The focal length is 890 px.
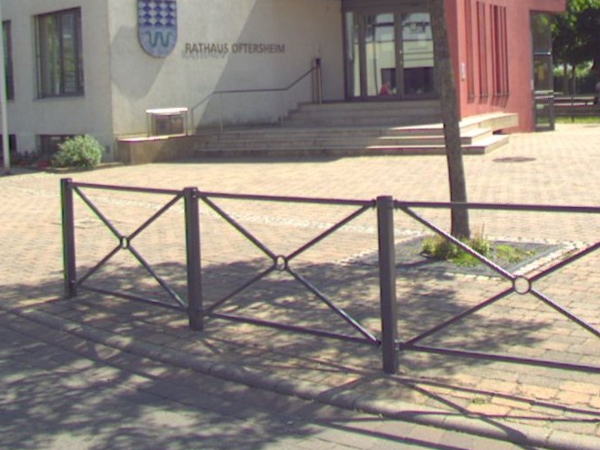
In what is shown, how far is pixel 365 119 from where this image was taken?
21.1 m

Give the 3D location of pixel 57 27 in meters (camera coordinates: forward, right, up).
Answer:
(25.10, -6.94, 5.50)

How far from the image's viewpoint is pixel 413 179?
14327 mm

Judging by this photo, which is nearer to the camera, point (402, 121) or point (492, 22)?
point (402, 121)

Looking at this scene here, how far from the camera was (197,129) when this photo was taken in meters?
20.4

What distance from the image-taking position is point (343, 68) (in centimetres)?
2358

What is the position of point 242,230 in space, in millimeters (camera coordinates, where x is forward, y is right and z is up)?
(10026, -640, -50)

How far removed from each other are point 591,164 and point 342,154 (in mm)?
5200

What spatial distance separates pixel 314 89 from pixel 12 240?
44.5 ft

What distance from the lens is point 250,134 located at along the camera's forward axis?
19.8m

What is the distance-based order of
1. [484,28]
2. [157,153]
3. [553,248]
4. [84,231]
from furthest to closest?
1. [484,28]
2. [157,153]
3. [84,231]
4. [553,248]

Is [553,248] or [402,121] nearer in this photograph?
[553,248]

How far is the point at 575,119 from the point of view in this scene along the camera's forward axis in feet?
110

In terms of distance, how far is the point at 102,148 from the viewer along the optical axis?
19051mm

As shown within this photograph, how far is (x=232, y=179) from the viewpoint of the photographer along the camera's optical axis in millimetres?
15580

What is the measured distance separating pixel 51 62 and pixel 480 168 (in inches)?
444

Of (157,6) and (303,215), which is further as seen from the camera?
(157,6)

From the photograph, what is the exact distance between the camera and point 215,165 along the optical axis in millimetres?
18313

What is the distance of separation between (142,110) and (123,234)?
9664mm

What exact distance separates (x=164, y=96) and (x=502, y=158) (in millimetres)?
7592

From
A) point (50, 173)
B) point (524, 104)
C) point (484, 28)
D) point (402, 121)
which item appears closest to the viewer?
point (50, 173)

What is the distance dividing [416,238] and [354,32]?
15667 millimetres

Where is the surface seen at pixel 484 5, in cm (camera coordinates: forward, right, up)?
(2299, 489, 561)
